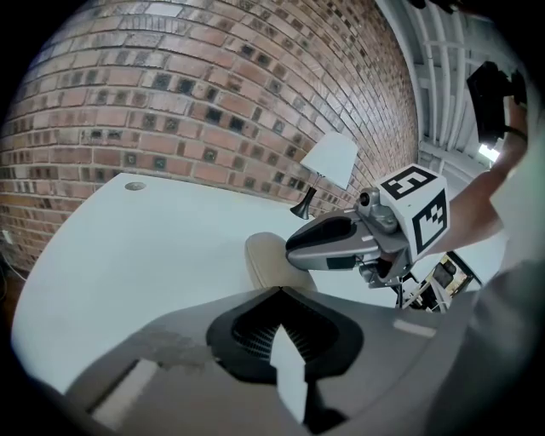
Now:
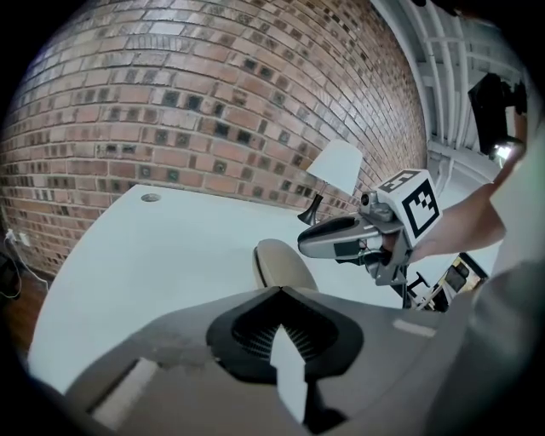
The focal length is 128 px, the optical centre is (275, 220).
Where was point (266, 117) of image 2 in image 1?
[261, 105]
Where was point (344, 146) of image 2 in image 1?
[341, 139]
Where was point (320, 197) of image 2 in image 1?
[314, 190]
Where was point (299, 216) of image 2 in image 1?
[291, 209]
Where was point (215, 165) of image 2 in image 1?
[204, 153]
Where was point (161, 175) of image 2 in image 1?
[147, 163]
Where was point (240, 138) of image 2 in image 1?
[233, 125]
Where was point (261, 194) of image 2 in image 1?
[252, 185]
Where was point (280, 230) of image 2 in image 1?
[272, 223]
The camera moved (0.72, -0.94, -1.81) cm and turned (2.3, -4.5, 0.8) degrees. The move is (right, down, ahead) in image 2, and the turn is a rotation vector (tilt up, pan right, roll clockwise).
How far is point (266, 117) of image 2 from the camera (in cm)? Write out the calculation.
In image 1: (261, 105)
Lens distortion: too large to triangulate
Depth by eye ≈ 37.6 cm
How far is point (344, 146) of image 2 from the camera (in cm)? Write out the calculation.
In image 1: (341, 139)
Lens distortion: too large to triangulate
Depth by eye ≈ 39.0 cm
